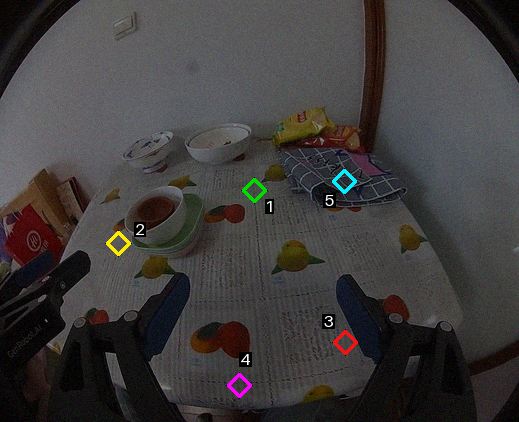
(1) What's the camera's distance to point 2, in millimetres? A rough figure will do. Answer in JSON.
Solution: {"estimate_mm": 353}
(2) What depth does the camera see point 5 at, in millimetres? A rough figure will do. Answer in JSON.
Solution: {"estimate_mm": 409}
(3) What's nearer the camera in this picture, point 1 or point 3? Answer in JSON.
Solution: {"estimate": "point 3"}
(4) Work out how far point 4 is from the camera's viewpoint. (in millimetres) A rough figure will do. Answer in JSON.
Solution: {"estimate_mm": 187}
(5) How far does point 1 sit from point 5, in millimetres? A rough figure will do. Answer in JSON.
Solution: {"estimate_mm": 201}
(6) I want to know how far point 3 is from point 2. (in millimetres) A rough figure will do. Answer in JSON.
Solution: {"estimate_mm": 464}
